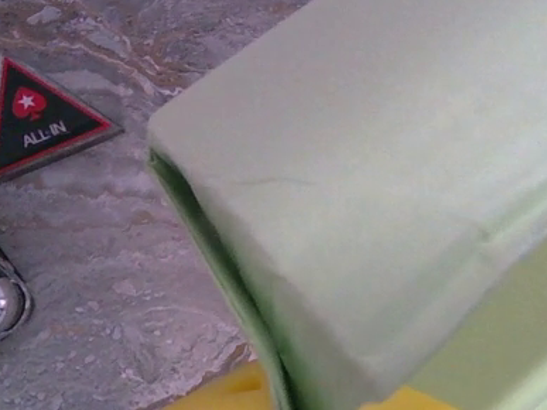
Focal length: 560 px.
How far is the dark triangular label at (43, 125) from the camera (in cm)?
26.6
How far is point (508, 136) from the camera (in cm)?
5.5
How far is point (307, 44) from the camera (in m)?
0.064
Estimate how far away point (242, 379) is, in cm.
8.3
